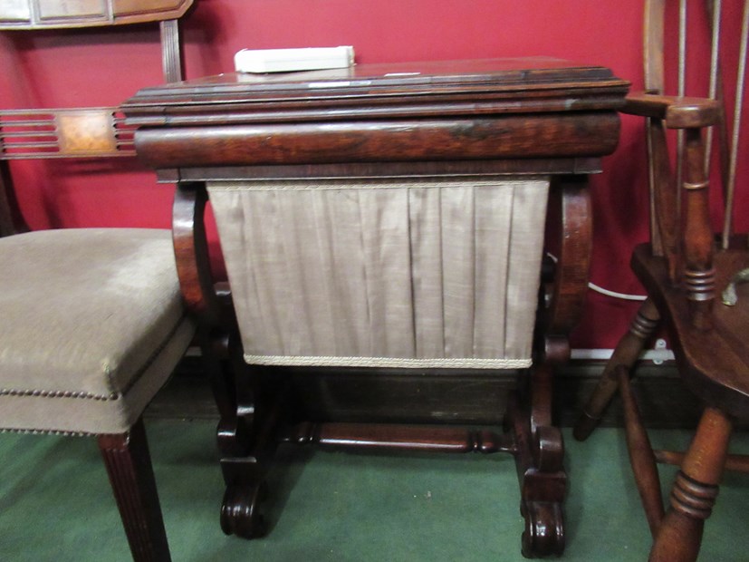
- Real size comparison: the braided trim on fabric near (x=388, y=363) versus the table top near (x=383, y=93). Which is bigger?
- the table top
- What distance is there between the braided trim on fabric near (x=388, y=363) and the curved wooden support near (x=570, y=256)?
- 25.2 cm
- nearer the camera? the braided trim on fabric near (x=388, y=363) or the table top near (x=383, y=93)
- the table top
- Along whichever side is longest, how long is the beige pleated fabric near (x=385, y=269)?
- 34.9 cm
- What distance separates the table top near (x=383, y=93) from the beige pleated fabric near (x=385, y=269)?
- 20.1 cm
